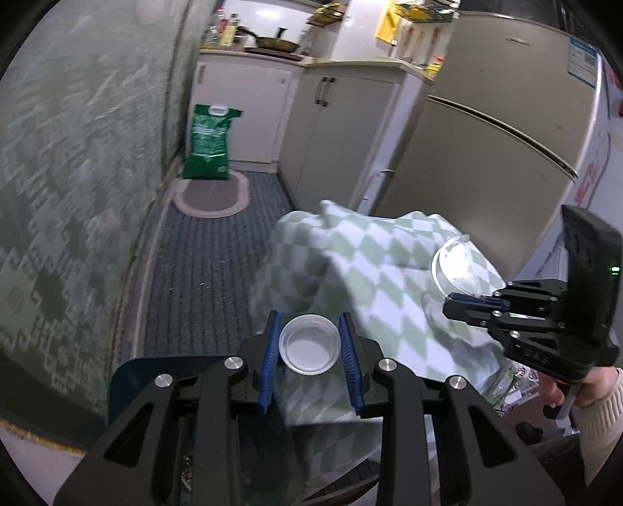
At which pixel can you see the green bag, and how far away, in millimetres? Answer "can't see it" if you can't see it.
[208, 142], 1084 millimetres

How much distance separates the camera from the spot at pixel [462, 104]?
354 millimetres

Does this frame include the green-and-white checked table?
yes

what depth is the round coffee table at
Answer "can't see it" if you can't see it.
can't see it

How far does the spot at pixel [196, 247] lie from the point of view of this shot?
793 millimetres

